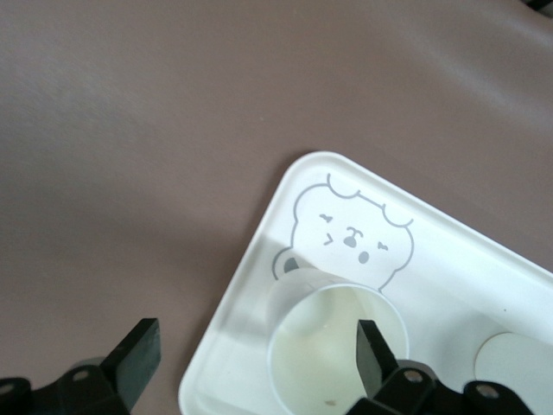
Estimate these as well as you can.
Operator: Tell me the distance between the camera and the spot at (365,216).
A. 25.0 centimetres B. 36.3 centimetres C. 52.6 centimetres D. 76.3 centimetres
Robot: A.
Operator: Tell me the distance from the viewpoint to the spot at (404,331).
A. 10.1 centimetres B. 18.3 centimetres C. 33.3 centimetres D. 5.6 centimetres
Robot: B.
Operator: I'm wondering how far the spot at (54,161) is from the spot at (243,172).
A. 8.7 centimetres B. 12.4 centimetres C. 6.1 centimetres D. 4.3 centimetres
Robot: B.
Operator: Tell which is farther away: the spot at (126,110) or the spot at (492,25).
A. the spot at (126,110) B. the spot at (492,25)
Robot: B.
